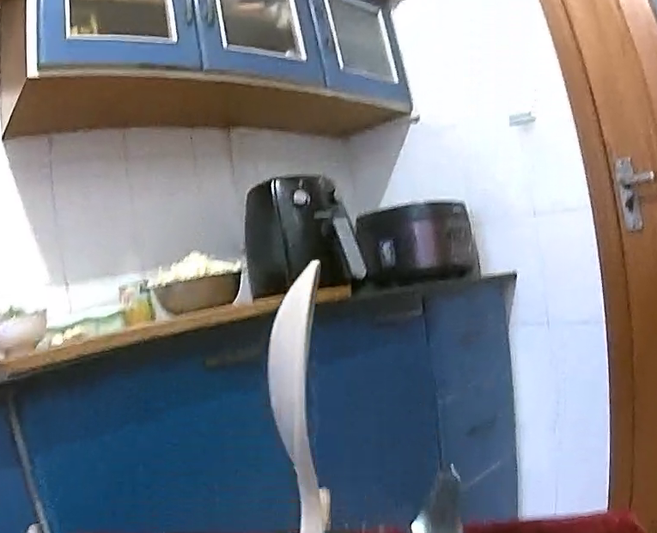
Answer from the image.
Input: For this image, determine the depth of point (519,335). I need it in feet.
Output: 4.6 ft
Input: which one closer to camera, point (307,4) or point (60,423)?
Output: Point (60,423)
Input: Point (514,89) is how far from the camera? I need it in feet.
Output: 4.4 ft
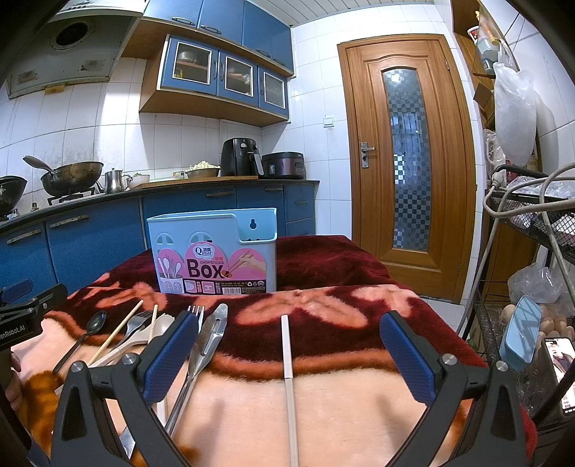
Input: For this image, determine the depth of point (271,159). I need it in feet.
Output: 4.8 ft
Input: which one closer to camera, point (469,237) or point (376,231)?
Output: Point (469,237)
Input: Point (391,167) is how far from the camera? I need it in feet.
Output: 4.1 ft
